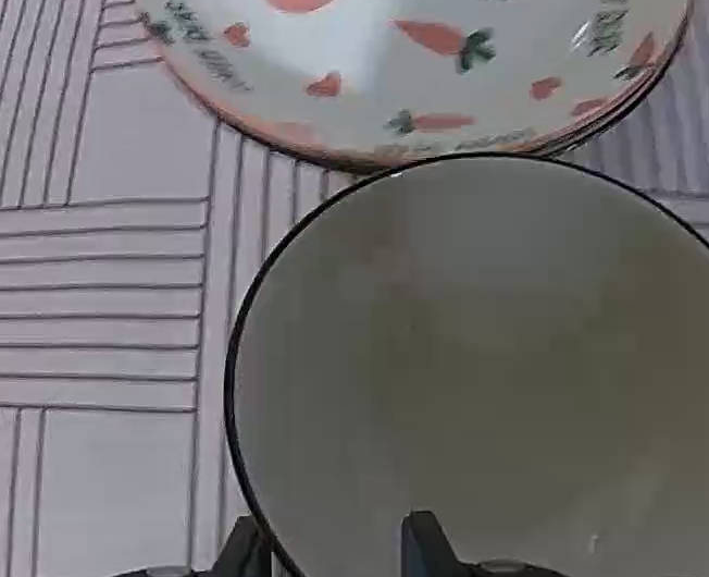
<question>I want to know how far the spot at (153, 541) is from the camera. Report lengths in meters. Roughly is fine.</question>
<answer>Somewhere near 0.26 meters.</answer>
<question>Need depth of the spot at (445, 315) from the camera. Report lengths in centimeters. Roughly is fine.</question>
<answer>I'd estimate 18 centimeters.</answer>
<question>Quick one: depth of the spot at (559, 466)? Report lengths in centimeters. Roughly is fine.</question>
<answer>Looks like 18 centimeters.</answer>
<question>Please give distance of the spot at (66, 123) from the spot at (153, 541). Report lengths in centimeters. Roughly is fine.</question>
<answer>It comes to 17 centimeters.</answer>
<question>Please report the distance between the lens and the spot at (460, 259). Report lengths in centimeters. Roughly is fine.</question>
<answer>Roughly 18 centimeters.</answer>
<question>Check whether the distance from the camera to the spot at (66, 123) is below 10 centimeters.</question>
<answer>no</answer>
